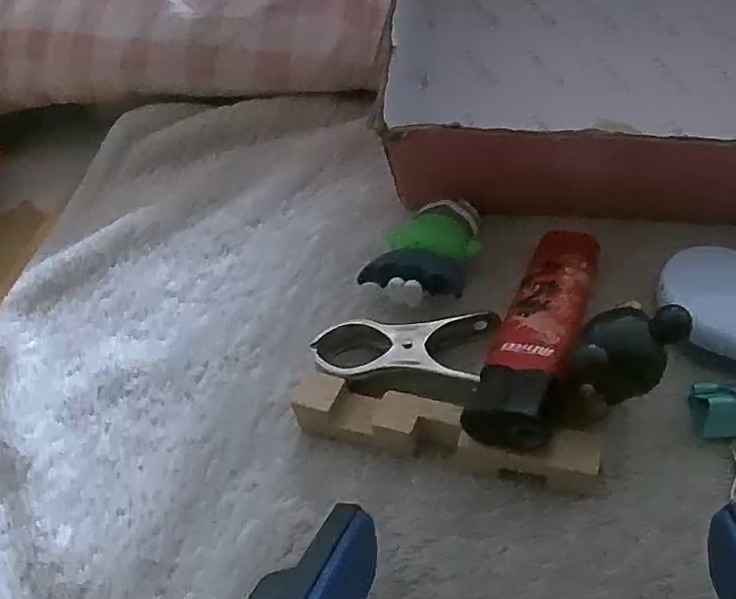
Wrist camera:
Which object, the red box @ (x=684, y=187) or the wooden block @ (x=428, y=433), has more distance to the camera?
The farther one is the red box.
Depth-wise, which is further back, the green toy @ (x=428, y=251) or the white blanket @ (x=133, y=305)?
The white blanket lies farther out.
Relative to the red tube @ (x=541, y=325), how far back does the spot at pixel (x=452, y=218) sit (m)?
The spot at pixel (x=452, y=218) is 0.038 m farther back.
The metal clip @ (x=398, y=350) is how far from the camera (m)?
About 0.155 m.
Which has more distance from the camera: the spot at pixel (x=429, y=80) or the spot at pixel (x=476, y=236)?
The spot at pixel (x=429, y=80), by depth.
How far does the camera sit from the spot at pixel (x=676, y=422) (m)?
Approximately 0.137 m.
